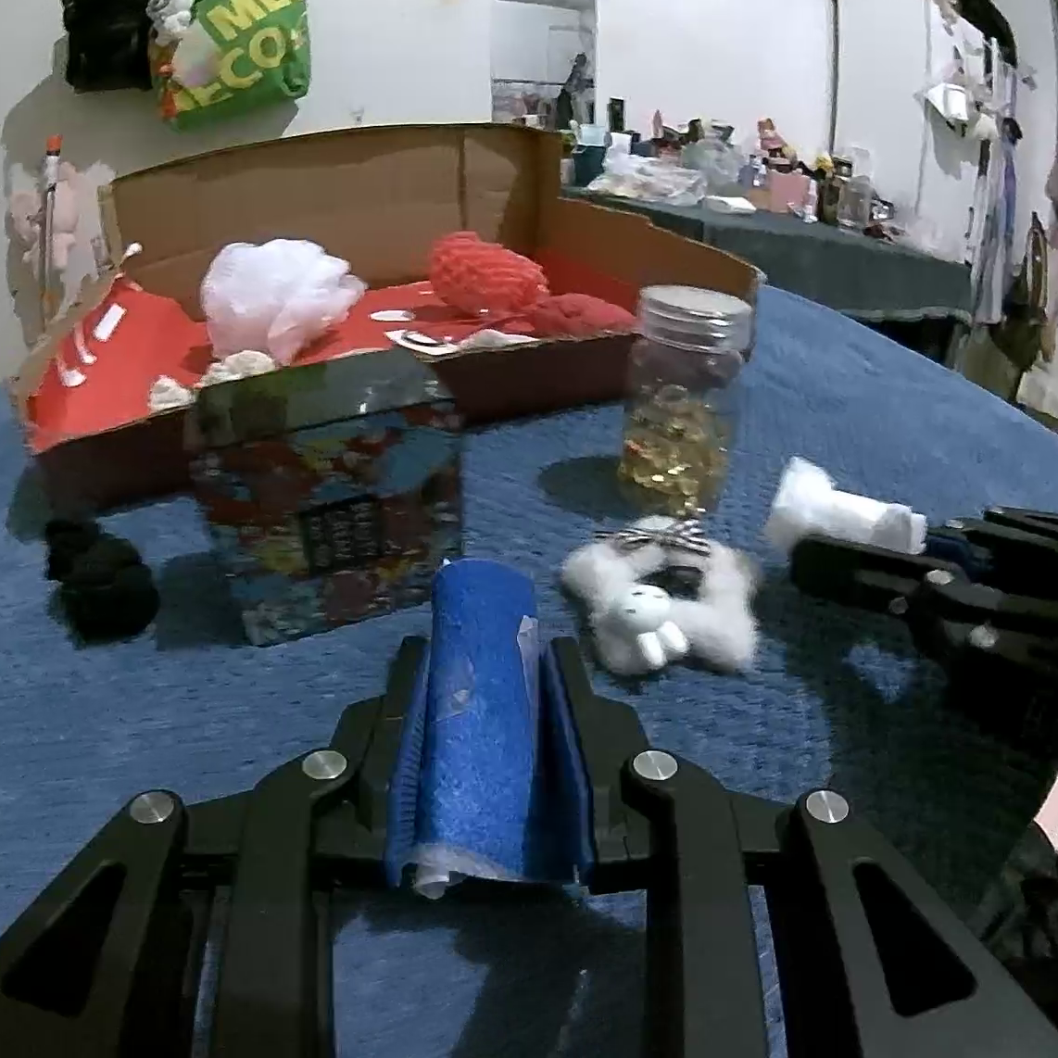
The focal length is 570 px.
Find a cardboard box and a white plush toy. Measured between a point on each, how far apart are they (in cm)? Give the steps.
Cardboard box: pixel (328, 468), depth ≈ 13.3 cm
White plush toy: pixel (641, 627), depth ≈ 14.1 cm
Offset in the image plane ≈ 8.7 cm
Depth offset = 14.1 − 13.3 = 0.8 cm
Total distance = √(offset in the image plane² + depth offset²) = √(8.7² + 0.8²) = 8.7 cm
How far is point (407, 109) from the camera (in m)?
1.09
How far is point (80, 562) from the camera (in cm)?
14.1
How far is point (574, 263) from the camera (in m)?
0.42
